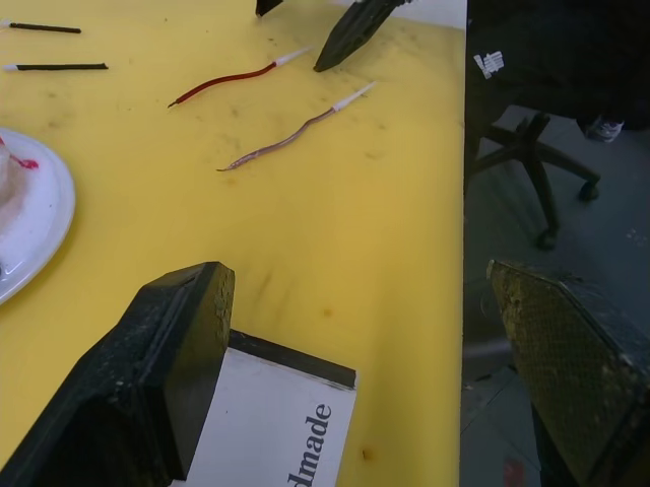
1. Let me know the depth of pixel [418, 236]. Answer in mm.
212 mm
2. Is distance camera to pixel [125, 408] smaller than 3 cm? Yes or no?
no
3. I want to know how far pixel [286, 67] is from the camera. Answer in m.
0.292 m
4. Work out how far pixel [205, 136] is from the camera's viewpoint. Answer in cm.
23.5 cm
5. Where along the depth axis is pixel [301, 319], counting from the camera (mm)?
175 mm
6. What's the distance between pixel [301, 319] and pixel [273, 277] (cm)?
2.4 cm
